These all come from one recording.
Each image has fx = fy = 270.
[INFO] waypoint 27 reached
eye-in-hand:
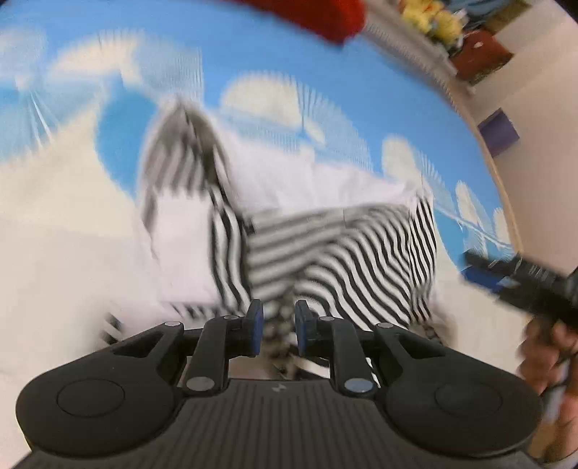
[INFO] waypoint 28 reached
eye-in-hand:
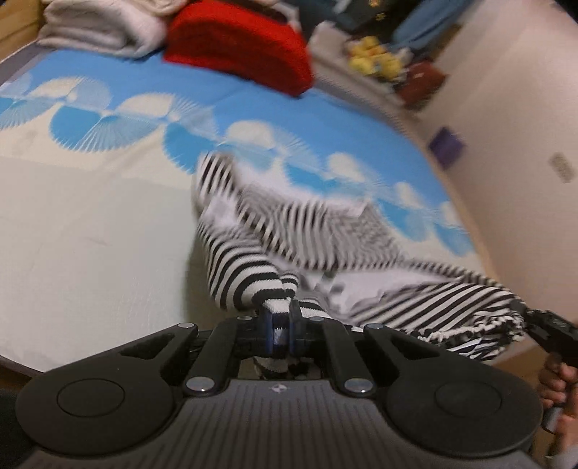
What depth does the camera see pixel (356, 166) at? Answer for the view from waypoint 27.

about 40.3 centimetres

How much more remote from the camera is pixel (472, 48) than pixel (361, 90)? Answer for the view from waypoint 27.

about 30.4 centimetres

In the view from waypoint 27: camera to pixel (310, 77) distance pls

about 44.9 centimetres

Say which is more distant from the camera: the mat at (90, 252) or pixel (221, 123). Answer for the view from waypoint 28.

pixel (221, 123)

